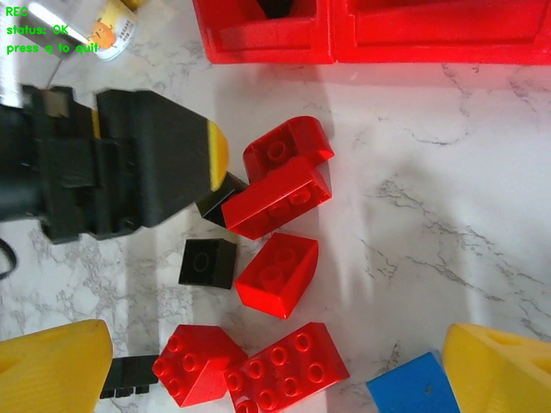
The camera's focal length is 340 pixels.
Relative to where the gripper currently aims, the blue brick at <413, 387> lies 2.2 in right and 2.1 in down.
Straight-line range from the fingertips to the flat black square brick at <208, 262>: 5.5 in.
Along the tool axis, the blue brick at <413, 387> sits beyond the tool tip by 1.0 in.
